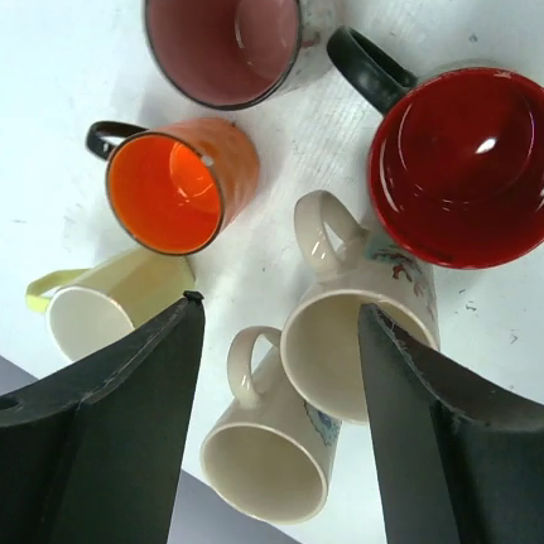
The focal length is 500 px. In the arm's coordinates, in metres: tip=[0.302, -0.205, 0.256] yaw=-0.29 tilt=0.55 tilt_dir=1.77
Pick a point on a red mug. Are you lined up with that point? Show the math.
Red mug: at (241, 18)
Going straight down, the gripper lands at: (384, 151)
Error right in the picture ≈ -0.105 m
Error up in the picture ≈ 0.090 m
Picture right, in the arm's axes = (cos(yaw), sin(yaw)) = (cos(-0.29), sin(-0.29)) = (0.958, -0.286)
Picture up, in the arm's axes = (-sin(yaw), cos(yaw)) = (0.286, 0.958)
Move = error right × picture right + error up × picture up = -0.105 × (0.958, -0.286) + 0.090 × (0.286, 0.958) = (-0.075, 0.116) m
Target = tip + move = (0.302, -0.205) + (-0.075, 0.116) = (0.227, -0.089) m
Length of the move = √((-0.075)² + 0.116²) = 0.138 m
Lined up (within 0.02 m)? 0.138 ≥ 0.02, so no
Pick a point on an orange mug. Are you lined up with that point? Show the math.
Orange mug: at (179, 178)
Going straight down, the gripper lands at: (384, 151)
Error right in the picture ≈ -0.166 m
Error up in the picture ≈ -0.032 m
Picture right, in the arm's axes = (cos(yaw), sin(yaw)) = (cos(-0.29), sin(-0.29)) = (0.958, -0.286)
Picture up, in the arm's axes = (-sin(yaw), cos(yaw)) = (0.286, 0.958)
Move = error right × picture right + error up × picture up = -0.166 × (0.958, -0.286) + (-0.032) × (0.286, 0.958) = (-0.168, 0.017) m
Target = tip + move = (0.302, -0.205) + (-0.168, 0.017) = (0.134, -0.188) m
Length of the move = √((-0.168)² + 0.017²) = 0.169 m
Lined up (within 0.02 m)? 0.169 ≥ 0.02, so no
